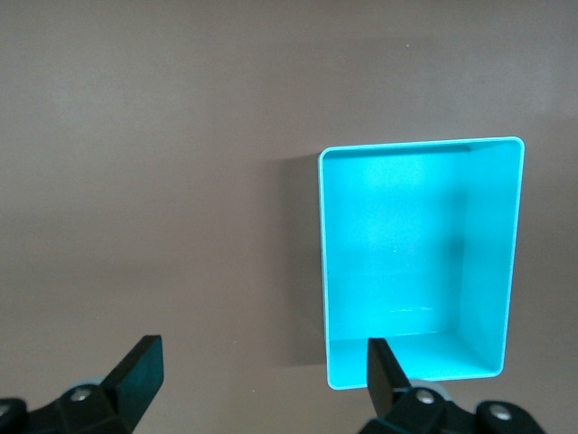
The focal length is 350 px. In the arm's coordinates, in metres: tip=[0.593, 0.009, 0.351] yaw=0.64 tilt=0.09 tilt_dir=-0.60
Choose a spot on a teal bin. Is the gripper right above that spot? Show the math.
Teal bin: at (420, 216)
Where the gripper would land: (274, 211)
Error right in the image ~ 0.218 m
Error up in the image ~ -0.012 m
Image right, in the arm's axes = (cos(yaw), sin(yaw)) = (cos(0.64), sin(0.64)) = (0.802, 0.597)
Image up, in the arm's axes = (-sin(yaw), cos(yaw)) = (-0.597, 0.802)
Move = error right * image right + error up * image up = 0.218 * (0.802, 0.597) + (-0.012) * (-0.597, 0.802) = (0.182, 0.121) m
Goal = tip + move = (0.593, 0.009) + (0.182, 0.121) = (0.775, 0.130) m
Length of the move = sqrt(0.182**2 + 0.121**2) = 0.219 m
Lined up (within 0.02 m)? 0.219 >= 0.02, so no
